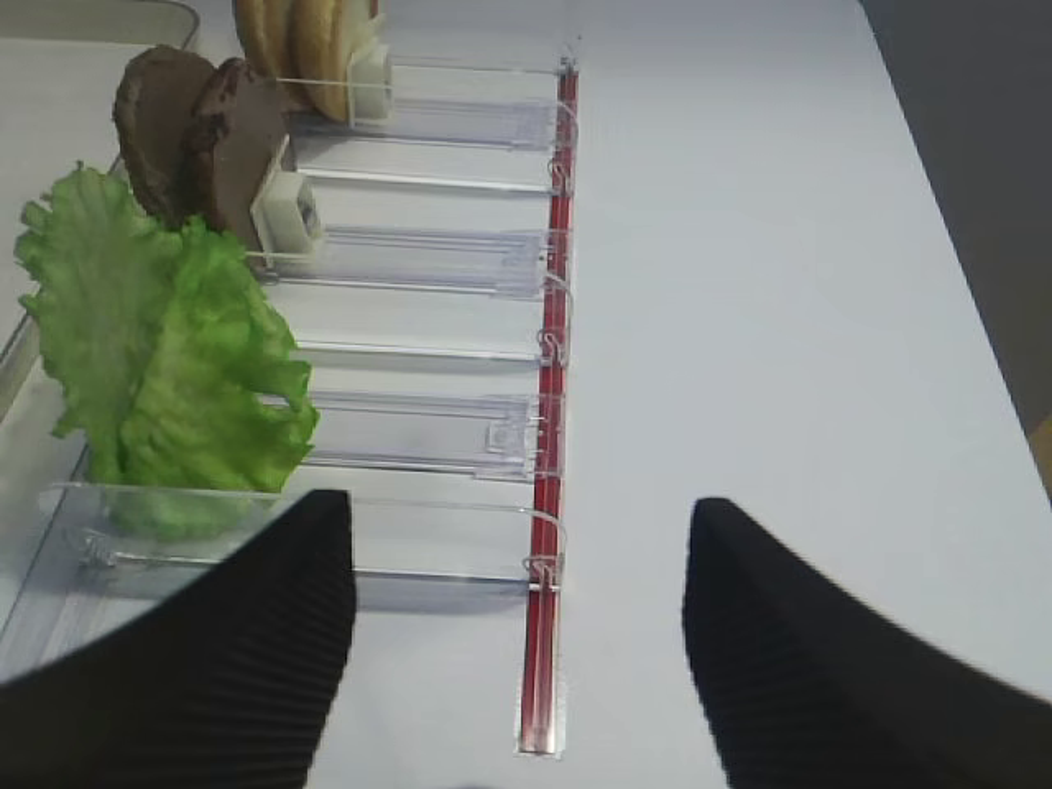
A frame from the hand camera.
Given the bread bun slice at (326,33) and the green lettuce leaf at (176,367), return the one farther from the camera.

the bread bun slice

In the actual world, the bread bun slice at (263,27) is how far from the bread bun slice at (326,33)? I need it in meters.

0.033 metres

